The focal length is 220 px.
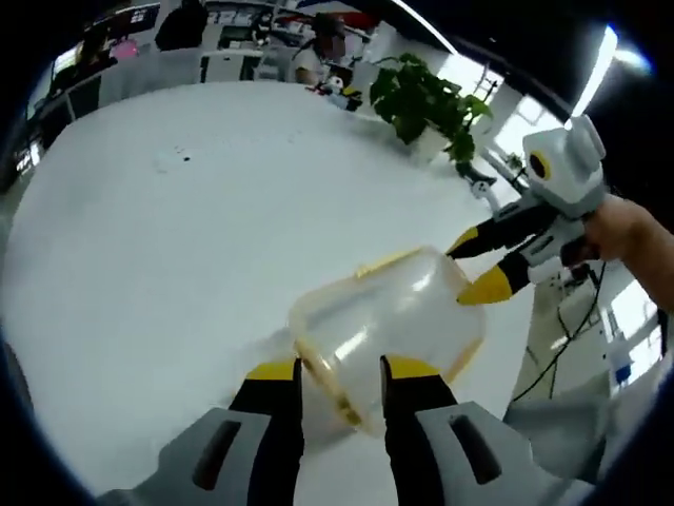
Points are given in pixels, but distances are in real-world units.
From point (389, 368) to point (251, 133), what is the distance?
0.454m

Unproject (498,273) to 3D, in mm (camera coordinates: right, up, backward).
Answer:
(128, -16, -151)

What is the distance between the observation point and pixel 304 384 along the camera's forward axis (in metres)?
0.165

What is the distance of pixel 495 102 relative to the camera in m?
3.428

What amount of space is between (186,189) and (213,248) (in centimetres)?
11.2

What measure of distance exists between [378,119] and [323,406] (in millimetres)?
889

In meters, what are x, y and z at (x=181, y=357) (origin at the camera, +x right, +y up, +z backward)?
(-0.135, -0.087, -0.136)

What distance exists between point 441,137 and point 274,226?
50.1 cm

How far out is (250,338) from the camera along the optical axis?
17.2cm

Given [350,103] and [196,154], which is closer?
[196,154]

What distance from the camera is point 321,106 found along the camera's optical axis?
623 mm

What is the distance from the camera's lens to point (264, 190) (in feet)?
0.941

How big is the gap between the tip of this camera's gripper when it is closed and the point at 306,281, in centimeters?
11.2

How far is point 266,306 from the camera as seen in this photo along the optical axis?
0.197m

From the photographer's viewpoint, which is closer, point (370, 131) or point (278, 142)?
point (278, 142)

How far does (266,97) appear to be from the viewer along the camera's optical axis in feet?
1.785

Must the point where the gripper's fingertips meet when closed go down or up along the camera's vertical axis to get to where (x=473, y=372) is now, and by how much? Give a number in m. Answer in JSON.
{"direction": "down", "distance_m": 0.104}

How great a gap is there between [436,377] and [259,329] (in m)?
0.154

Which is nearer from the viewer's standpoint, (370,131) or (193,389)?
(193,389)

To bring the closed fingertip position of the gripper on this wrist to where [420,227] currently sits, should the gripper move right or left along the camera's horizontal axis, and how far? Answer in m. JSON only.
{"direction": "right", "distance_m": 0.137}

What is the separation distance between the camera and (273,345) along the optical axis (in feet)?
0.581

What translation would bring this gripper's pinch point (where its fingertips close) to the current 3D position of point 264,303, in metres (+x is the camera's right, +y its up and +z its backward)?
(-0.071, 0.005, -0.073)

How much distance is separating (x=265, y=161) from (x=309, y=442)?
374mm

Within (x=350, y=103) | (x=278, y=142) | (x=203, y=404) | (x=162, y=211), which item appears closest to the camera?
(x=203, y=404)

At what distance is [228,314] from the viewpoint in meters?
0.177

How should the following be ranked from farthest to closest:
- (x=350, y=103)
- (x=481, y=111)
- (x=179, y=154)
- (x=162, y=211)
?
(x=350, y=103) > (x=481, y=111) > (x=179, y=154) > (x=162, y=211)

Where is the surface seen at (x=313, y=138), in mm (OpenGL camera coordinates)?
(-64, 250, -437)
